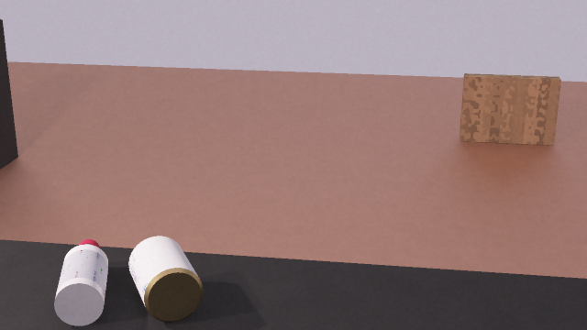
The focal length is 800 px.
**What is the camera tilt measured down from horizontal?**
19 deg

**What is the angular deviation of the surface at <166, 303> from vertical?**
0 deg

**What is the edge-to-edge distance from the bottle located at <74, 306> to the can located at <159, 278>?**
1.1 inches

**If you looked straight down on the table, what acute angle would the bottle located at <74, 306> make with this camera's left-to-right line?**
81 deg

